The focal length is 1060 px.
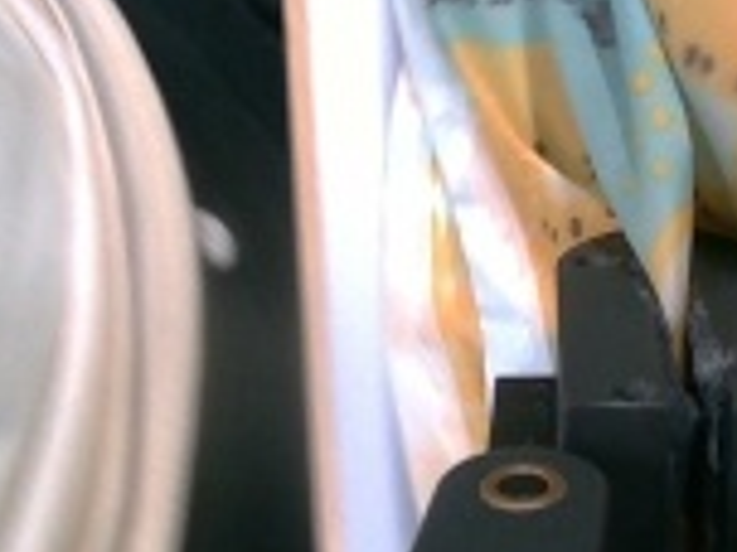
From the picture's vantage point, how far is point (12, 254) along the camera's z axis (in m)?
0.19

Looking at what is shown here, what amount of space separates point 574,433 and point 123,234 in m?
0.14

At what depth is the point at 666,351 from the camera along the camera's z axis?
0.08 m

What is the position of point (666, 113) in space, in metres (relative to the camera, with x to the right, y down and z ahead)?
(0.023, -0.013, 0.079)

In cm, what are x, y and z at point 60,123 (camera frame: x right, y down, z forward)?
(-5.4, -2.8, 20.8)

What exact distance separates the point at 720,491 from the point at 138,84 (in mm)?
175

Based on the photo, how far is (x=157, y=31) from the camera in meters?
0.27

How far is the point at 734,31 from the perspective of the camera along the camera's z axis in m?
0.08

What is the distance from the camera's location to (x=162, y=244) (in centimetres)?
20.2

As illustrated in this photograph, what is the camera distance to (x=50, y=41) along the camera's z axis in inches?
8.78

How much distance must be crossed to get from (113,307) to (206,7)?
0.382 ft

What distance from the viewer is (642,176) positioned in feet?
0.28

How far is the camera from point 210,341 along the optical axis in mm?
203

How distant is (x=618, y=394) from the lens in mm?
73

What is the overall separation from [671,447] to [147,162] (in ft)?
0.51

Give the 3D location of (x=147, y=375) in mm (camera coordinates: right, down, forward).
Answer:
(-36, 17, 189)

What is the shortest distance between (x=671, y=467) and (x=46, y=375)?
131 mm
